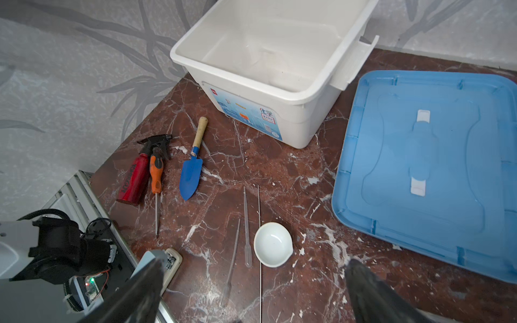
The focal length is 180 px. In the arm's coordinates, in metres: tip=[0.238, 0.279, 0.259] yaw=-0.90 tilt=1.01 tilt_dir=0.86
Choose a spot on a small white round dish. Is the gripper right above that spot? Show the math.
Small white round dish: at (273, 241)
Going straight down, the gripper lands at: (292, 269)
Gap right in the picture: about -0.027 m
Gap up in the picture: about 0.042 m
Picture right, in the arm's axes = (cos(yaw), sin(yaw)) = (cos(-0.90), sin(-0.90)) = (0.622, -0.783)
Picture up, in the arm's axes = (-sin(yaw), cos(yaw)) = (0.783, 0.622)
Move = gap right * picture right + gap up * picture up = -0.027 * (0.622, -0.783) + 0.042 * (0.783, 0.622) = (0.016, 0.047) m
Target = tip + move = (0.238, 0.279) + (0.016, 0.047) = (0.254, 0.326) m
Distance to move = sqrt(0.016^2 + 0.047^2) = 0.050 m
Lined up (within 0.02 m)? 0.050 >= 0.02, so no
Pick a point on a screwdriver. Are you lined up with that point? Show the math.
Screwdriver: at (157, 160)
Going straight down, the gripper lands at: (292, 269)
Gap right in the picture: about -0.310 m
Gap up in the picture: about 0.232 m
Picture right, in the arm's axes = (cos(yaw), sin(yaw)) = (cos(-0.90), sin(-0.90)) = (0.622, -0.783)
Picture up, in the arm's axes = (-sin(yaw), cos(yaw)) = (0.783, 0.622)
Move = gap right * picture right + gap up * picture up = -0.310 * (0.622, -0.783) + 0.232 * (0.783, 0.622) = (-0.011, 0.387) m
Target = tip + move = (0.238, 0.279) + (-0.011, 0.387) = (0.227, 0.666) m
Distance to move = sqrt((-0.011)^2 + 0.387^2) = 0.387 m
Lined up (within 0.02 m)? 0.387 >= 0.02, so no
